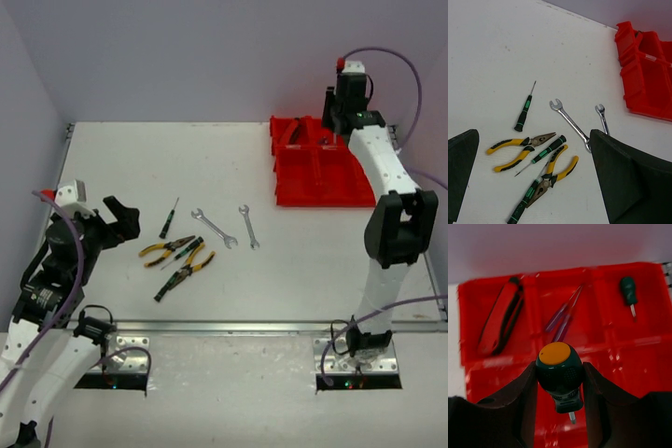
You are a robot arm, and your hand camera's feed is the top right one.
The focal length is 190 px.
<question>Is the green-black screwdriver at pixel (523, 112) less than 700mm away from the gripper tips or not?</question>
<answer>Yes.</answer>
